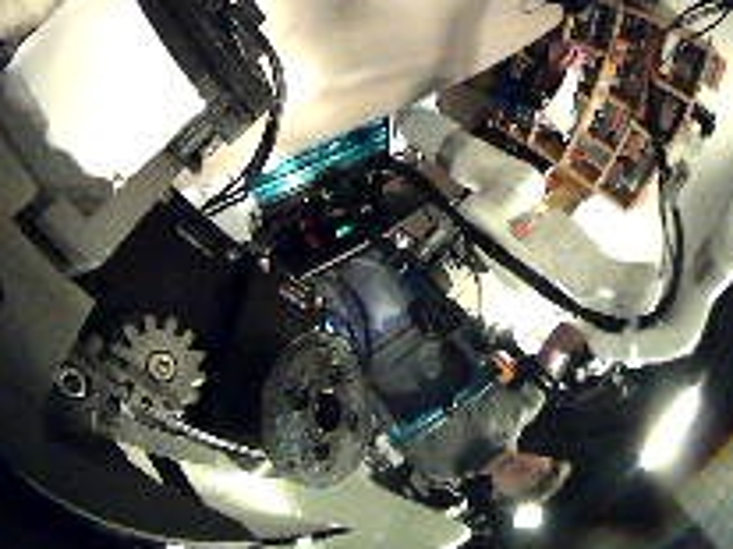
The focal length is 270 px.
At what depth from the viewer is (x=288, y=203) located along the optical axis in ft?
1.806

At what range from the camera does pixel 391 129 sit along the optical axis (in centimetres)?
51.5

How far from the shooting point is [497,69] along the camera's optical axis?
1685mm

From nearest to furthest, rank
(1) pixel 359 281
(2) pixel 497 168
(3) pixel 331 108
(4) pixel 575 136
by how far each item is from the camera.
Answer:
(3) pixel 331 108, (2) pixel 497 168, (1) pixel 359 281, (4) pixel 575 136

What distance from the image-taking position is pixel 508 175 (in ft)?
1.381

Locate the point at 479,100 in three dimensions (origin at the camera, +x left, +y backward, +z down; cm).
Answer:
(-104.1, -190.0, -134.2)

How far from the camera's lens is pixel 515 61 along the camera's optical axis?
5.321 feet

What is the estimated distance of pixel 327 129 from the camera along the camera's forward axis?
1.083ft

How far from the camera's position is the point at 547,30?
0.440m

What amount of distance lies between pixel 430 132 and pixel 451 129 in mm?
43

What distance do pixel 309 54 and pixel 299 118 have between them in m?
0.087

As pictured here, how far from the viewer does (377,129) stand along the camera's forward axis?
1.674ft

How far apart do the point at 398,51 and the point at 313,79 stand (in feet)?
0.444

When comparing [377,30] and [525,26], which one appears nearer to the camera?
[377,30]

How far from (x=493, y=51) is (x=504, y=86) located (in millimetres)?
1995

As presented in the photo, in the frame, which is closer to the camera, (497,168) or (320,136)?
(320,136)

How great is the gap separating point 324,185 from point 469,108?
1.987 m

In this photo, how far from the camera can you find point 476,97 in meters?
1.823

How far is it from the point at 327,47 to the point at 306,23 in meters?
0.043

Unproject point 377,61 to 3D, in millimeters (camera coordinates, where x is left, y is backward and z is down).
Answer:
(-21, -272, -264)

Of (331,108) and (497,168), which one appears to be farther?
(497,168)

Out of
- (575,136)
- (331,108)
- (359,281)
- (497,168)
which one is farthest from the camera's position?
(575,136)

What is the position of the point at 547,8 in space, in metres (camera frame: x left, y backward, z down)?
(-0.506, -0.371, -0.555)
